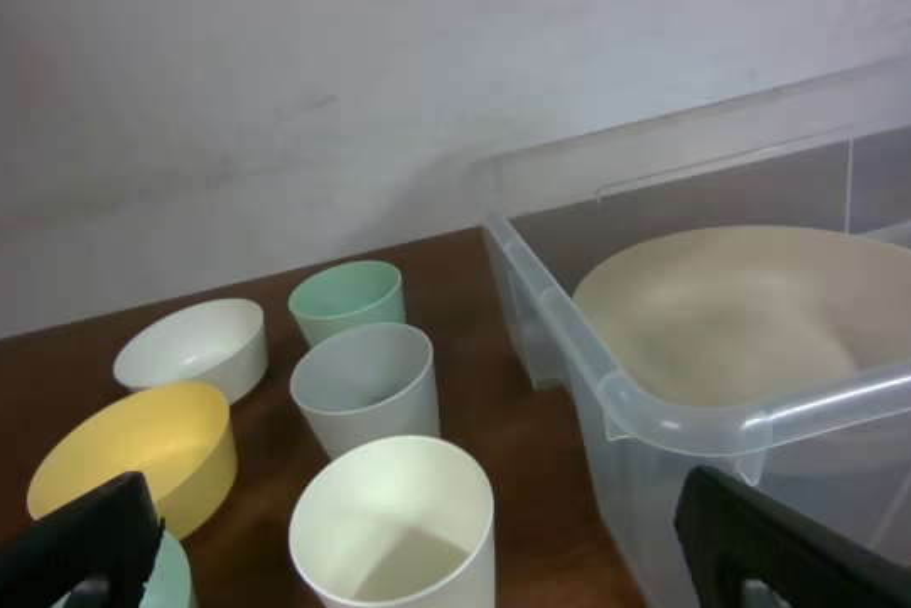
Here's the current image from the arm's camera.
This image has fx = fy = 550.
Would a move to the left bring the gripper in line with the teal cup? Answer: yes
I need to line up with the container located at (847,446). How far sideways? Answer in a sentence. Answer: The side offset from the fingertips to the container located at (847,446) works out to 0.126m to the right.
